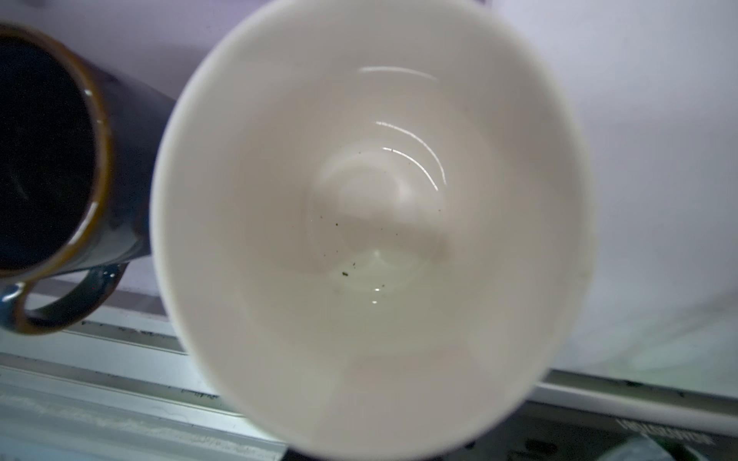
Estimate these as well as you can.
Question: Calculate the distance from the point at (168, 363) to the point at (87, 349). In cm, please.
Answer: 5.4

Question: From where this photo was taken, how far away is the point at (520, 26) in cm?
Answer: 12.8

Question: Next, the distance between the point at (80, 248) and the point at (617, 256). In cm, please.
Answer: 21.1

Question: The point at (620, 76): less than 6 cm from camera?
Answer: no

